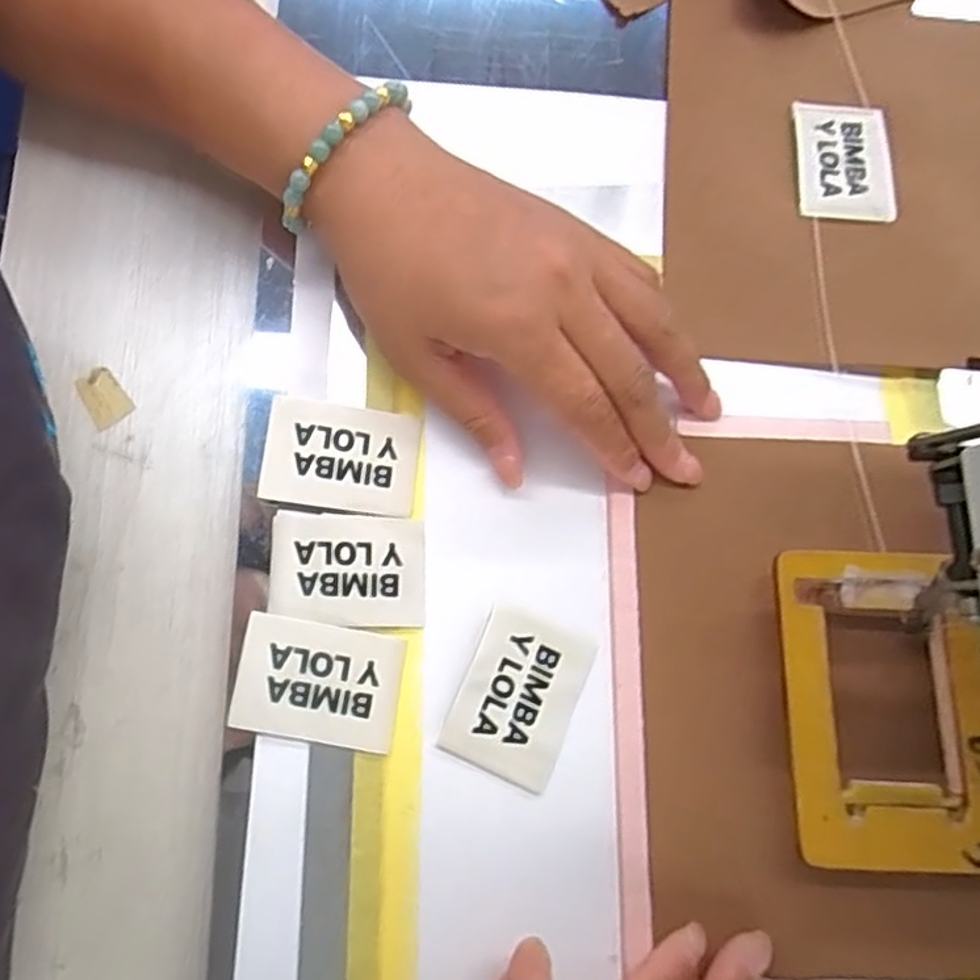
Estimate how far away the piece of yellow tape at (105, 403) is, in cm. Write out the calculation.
Opposite edges: (87, 373), (120, 422)
Physical size ≈ 2.5 cm
Size in the image = √((120 − 87)² + (422 − 373)²) = 59 px
Focal length ≈ 740 px
Distance = focal length × physical size / size in the image = 740 × 2.5 / 59 = 31.4 cm
